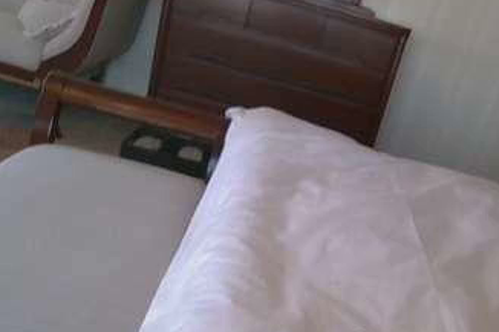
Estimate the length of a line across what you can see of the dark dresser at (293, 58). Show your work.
True size ≈ 112.0 cm
Endpoints: (161, 25), (392, 83)
Size in the image = sqrt((392 - 161)^2 + (83 - 25)^2) = 238 px
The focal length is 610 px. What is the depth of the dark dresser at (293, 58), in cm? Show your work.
Distance = focal length * true size / size in the image = 610 * 112.0 / 238 = 287.1 cm
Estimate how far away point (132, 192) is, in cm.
130.3
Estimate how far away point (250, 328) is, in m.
0.64
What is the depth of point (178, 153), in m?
2.85
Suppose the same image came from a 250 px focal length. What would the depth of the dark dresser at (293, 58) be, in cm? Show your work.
Distance = focal length * true size / size in the image = 250 * 112.0 / 238 = 117.6 cm
